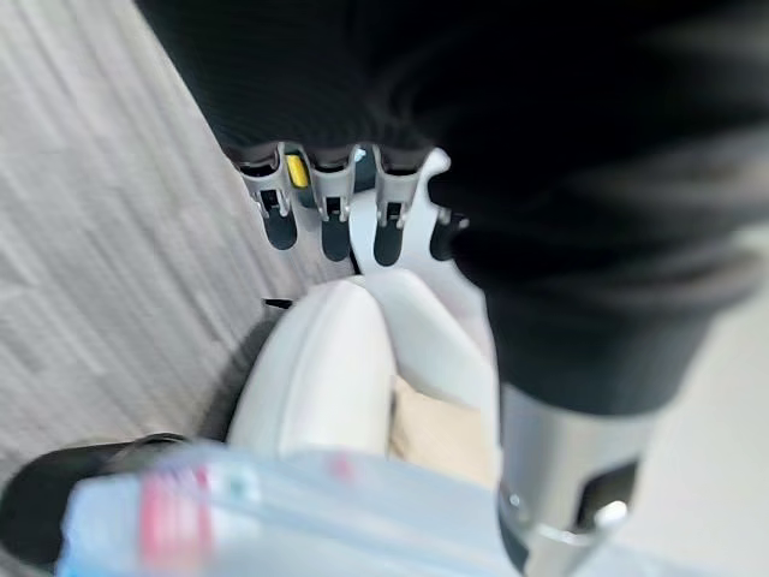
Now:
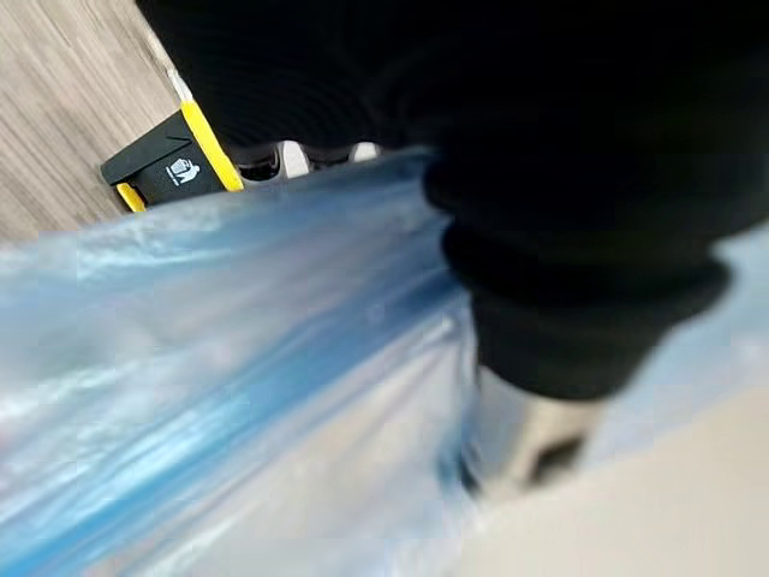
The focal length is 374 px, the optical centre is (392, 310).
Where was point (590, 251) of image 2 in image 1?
on the gripper
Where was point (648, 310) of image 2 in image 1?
on the gripper
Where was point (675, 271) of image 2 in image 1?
on the gripper
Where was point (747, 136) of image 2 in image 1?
on the gripper
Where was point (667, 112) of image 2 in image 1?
on the gripper
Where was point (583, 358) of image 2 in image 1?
on the gripper
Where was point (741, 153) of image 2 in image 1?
on the gripper
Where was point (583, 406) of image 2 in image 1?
on the gripper
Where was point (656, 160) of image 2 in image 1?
on the gripper
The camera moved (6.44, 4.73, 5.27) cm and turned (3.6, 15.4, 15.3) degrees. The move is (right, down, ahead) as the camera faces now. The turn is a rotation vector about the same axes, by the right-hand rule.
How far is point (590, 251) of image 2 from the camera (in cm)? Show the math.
In image 1: it moves with the camera, so can't triangulate
Estimated depth ~ 6.5 cm
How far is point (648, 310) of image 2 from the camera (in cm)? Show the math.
In image 1: it moves with the camera, so can't triangulate
Estimated depth ~ 7.4 cm
